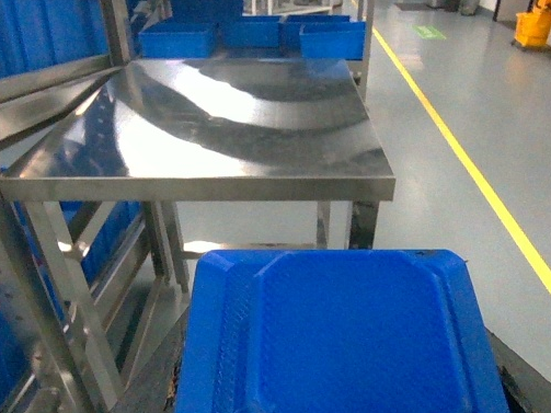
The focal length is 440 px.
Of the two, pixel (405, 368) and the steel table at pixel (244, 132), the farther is the steel table at pixel (244, 132).
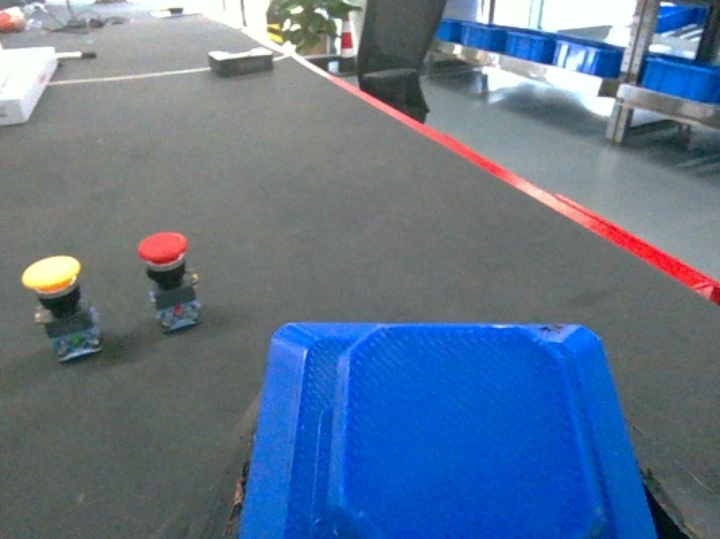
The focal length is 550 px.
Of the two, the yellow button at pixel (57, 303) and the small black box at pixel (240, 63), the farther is the small black box.
